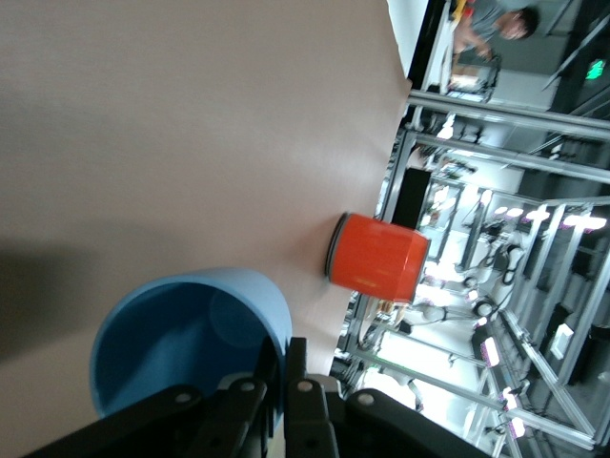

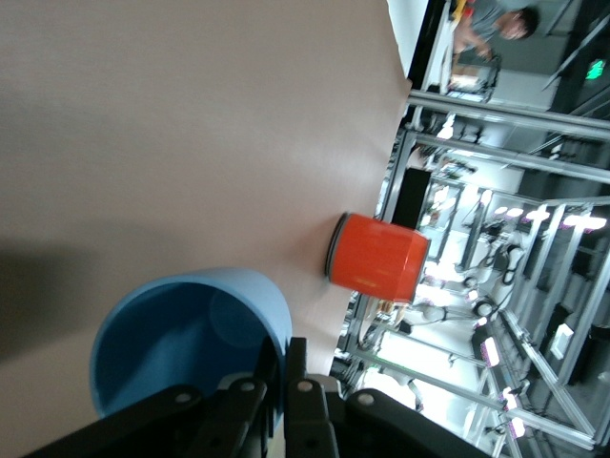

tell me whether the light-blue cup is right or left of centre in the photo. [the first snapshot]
Left
